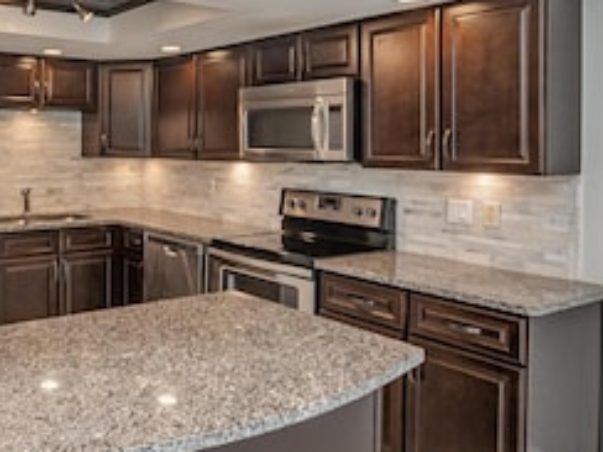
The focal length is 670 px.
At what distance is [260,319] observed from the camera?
2378 mm

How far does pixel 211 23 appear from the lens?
11.7ft

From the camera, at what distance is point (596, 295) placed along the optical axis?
124 inches

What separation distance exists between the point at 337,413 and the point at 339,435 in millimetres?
74

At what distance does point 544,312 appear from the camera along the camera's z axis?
112 inches

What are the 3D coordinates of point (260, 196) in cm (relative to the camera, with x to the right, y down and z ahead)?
(-30, -21, 464)

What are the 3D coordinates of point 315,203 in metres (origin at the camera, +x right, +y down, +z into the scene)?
(0.04, -0.15, 4.19)

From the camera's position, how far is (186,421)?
1505 mm

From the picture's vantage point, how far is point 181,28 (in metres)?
3.71

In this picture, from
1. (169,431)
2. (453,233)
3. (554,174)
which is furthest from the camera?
(453,233)

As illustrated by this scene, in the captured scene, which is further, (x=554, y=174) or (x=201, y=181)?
(x=201, y=181)

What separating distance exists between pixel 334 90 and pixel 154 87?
5.57ft

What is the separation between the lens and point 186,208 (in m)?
5.14

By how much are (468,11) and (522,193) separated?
0.86 metres

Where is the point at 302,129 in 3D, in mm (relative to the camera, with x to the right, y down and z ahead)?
(-20, -534, 3782)

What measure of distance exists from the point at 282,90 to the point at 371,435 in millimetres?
2117

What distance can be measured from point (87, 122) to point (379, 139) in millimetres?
2444

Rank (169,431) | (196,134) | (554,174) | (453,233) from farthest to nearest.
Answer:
(196,134) > (453,233) > (554,174) > (169,431)

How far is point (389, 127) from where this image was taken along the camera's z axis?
3505 millimetres

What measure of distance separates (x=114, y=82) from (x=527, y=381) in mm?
3279

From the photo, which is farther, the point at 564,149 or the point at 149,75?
the point at 149,75

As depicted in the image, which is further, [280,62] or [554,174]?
[280,62]

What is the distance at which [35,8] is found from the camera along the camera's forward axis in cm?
362
